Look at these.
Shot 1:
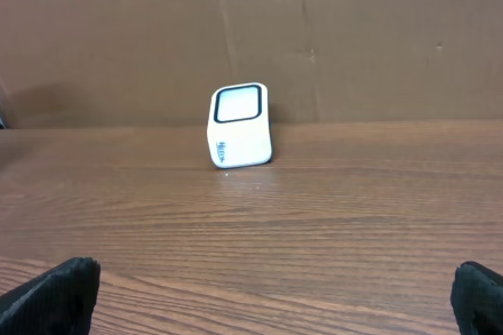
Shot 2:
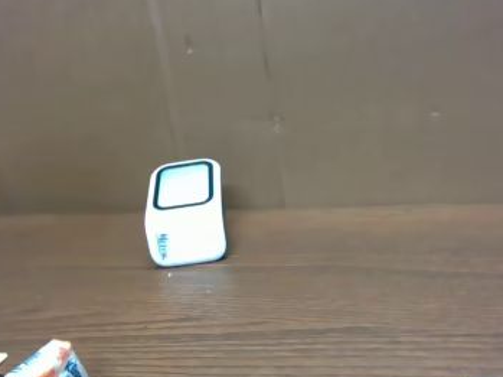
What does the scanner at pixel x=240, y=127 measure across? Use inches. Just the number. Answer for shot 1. 3.5
